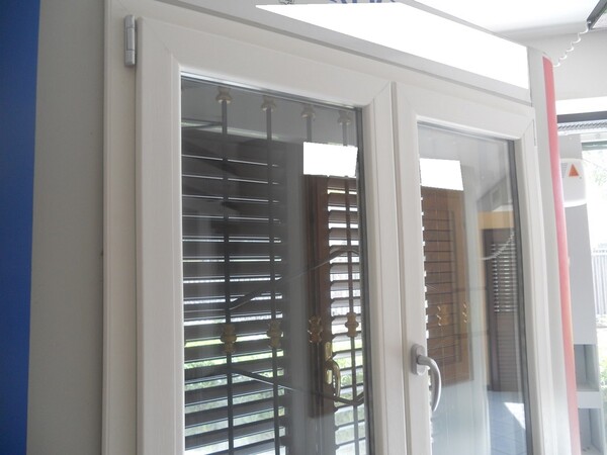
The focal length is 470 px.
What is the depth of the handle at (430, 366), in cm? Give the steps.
Opposite edges: (412, 345), (439, 402)
True span: about 15.0 cm
Apparent span = sqrt((439 - 412)^2 + (402 - 345)^2) = 63 px
Depth = focal length * true span / apparent span = 470 * 15.0 / 63 = 111.9 cm
